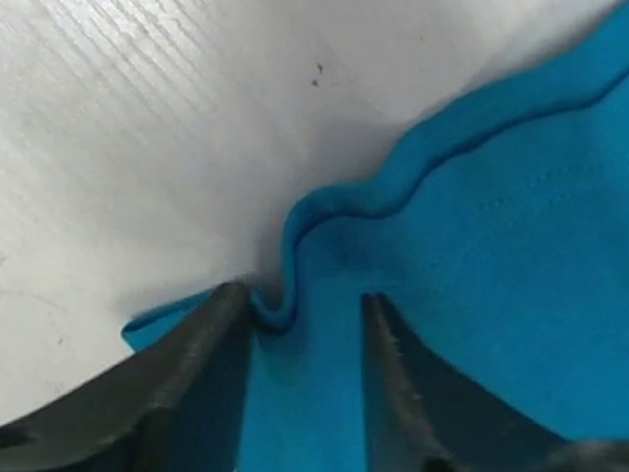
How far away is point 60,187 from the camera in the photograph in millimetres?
154

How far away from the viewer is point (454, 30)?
0.135m

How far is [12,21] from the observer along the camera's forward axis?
136 mm

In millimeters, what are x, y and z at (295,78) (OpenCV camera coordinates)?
(-4, -30, 141)

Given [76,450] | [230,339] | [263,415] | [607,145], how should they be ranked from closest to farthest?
[76,450], [230,339], [607,145], [263,415]

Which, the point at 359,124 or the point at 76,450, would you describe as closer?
the point at 76,450

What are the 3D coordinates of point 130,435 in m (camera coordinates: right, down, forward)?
(-0.019, 0.021, 0.076)

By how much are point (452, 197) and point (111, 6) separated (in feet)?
0.251

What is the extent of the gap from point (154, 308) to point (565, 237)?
9.4 cm

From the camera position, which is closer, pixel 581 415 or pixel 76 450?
pixel 76 450

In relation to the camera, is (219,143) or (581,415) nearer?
(219,143)

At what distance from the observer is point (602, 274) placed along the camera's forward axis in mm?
162

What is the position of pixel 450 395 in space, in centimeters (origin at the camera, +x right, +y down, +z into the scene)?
(1.7, 2.0, 9.0)

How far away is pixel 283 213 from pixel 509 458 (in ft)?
0.308

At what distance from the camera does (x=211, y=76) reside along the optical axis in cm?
14.1

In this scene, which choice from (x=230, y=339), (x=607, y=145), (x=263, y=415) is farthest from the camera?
(x=263, y=415)

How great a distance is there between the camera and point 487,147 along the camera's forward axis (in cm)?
14.5

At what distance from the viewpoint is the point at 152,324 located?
0.553ft

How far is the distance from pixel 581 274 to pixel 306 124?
7.1 centimetres

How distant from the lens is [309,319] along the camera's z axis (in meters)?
0.169

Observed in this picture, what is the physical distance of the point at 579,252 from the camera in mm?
159

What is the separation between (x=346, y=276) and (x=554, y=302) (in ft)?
0.159
